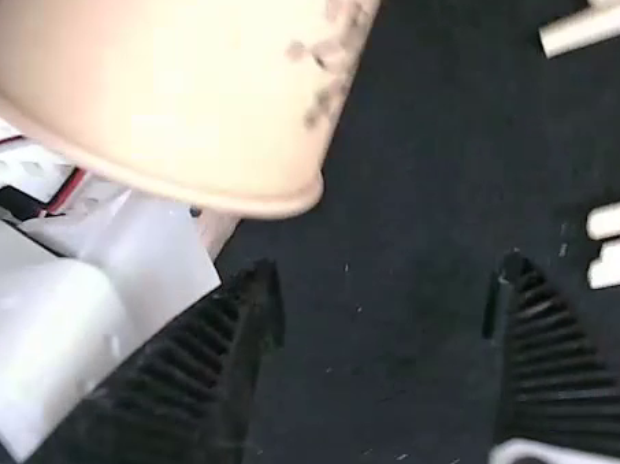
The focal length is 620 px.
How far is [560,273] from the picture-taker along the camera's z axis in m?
0.186

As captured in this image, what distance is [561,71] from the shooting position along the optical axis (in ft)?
0.500

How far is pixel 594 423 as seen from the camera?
0.087m

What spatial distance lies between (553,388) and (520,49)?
90 millimetres

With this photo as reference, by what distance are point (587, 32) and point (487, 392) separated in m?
0.123

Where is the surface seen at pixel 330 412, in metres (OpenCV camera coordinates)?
(0.007, 0.064, 0.225)

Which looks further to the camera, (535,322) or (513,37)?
(513,37)

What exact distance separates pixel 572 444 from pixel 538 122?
0.323 ft

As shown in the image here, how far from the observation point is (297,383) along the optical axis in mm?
219

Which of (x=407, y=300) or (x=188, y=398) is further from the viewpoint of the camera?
(x=407, y=300)

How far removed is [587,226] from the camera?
17.6cm

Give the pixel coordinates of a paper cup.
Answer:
[192,23]

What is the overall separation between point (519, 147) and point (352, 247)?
5.6cm

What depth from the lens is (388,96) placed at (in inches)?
6.29

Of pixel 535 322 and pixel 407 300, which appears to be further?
pixel 407 300

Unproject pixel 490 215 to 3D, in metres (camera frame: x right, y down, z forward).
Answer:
(0.052, -0.005, 0.177)

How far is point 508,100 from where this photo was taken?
15.8cm

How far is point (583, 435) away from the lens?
0.085 meters
